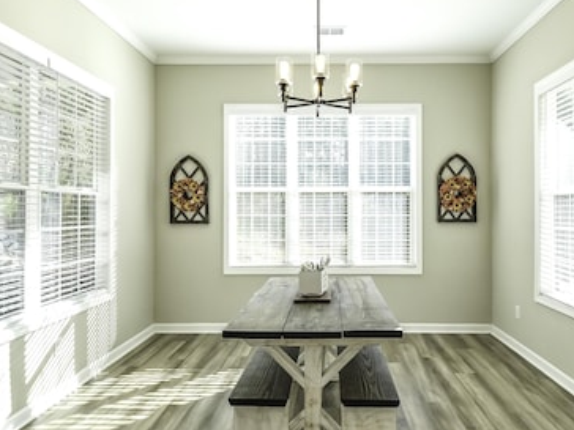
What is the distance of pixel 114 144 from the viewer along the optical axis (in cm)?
451

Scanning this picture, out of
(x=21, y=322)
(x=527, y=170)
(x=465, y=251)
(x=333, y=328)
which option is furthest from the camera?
(x=465, y=251)

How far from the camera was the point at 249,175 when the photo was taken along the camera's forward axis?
5.49 m

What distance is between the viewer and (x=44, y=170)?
11.3ft

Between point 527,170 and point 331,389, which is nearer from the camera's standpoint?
point 331,389

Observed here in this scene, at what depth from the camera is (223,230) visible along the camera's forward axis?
214 inches

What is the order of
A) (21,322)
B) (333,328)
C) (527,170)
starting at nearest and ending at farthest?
(333,328) < (21,322) < (527,170)

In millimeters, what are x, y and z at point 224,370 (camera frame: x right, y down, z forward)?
(-506, 1274, 4169)

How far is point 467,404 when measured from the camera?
335cm

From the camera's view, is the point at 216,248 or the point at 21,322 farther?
the point at 216,248

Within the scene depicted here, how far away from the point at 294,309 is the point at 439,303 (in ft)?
9.91

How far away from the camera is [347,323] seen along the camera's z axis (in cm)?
243

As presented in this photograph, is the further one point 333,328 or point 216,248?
point 216,248

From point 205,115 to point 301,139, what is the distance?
3.42ft

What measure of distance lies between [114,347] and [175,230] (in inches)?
56.5

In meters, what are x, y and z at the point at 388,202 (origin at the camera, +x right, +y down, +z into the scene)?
(1.08, -0.13, 5.43)

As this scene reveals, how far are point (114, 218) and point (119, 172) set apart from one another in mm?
422

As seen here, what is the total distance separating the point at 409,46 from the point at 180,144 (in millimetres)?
2536

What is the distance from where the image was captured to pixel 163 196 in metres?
5.48

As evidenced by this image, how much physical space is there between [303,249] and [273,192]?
68 cm

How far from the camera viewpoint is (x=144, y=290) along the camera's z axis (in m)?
5.20

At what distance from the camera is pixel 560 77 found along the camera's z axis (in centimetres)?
381

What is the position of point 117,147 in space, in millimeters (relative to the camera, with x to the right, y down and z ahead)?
(-1493, -595, 4592)
